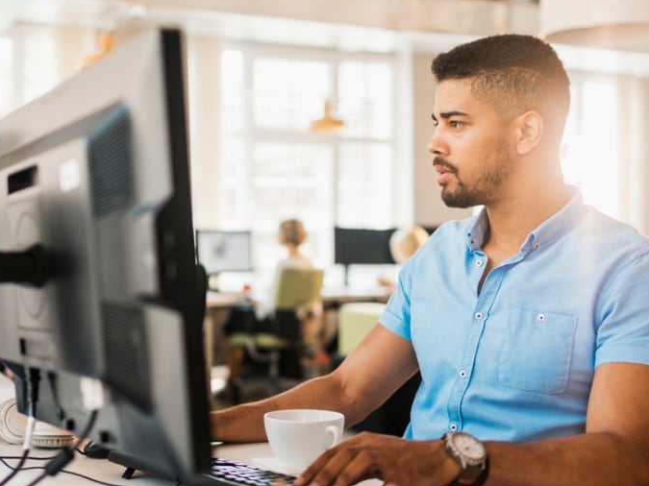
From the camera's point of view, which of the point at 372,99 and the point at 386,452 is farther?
the point at 372,99

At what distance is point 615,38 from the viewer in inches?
147

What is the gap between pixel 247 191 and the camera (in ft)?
26.2

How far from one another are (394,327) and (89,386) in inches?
35.8

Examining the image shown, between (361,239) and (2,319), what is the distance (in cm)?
627

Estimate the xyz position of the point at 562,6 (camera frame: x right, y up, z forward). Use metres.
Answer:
(0.84, 0.83, 3.23)

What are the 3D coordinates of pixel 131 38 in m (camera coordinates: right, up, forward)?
(-0.16, 0.17, 0.77)

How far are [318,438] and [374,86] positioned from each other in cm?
762

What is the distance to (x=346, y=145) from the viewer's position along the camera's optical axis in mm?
8510

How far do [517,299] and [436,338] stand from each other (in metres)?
0.17

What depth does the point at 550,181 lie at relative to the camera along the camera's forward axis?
5.26 ft

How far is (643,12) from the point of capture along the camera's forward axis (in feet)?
10.4

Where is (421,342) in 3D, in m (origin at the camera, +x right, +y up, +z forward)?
(0.17, -0.17, 1.60)

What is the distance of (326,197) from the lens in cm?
841

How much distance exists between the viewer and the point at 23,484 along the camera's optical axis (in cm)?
116

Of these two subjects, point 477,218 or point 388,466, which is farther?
point 477,218

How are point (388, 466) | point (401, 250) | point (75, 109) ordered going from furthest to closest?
point (401, 250) → point (388, 466) → point (75, 109)

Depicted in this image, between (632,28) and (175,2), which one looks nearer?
(632,28)

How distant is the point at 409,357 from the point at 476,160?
0.39 m

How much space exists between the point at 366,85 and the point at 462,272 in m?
7.10

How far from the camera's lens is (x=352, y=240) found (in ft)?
23.6

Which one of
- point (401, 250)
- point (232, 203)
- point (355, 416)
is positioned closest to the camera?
point (355, 416)

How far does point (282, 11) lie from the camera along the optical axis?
7.18 m
